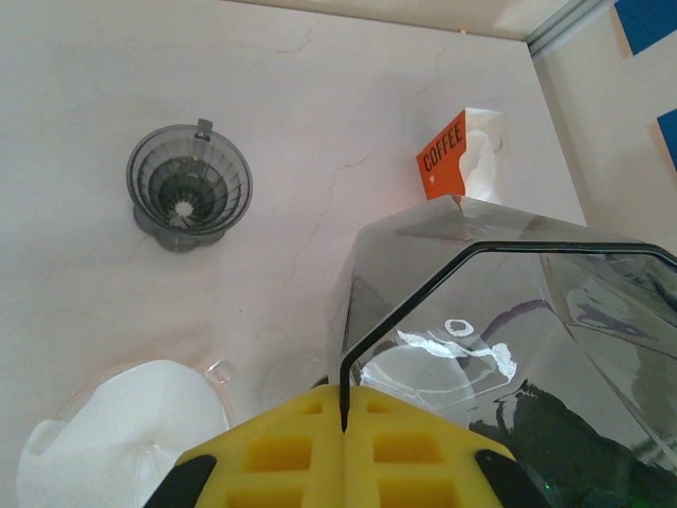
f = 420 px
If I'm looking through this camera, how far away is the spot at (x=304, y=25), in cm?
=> Around 56 cm.
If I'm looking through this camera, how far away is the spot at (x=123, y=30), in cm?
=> Around 45 cm.
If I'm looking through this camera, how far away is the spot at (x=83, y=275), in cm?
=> Around 38 cm.
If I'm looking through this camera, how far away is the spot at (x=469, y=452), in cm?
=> Around 6 cm.
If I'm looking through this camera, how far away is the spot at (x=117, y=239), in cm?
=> Around 40 cm.
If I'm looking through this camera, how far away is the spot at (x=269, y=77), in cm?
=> Around 52 cm.
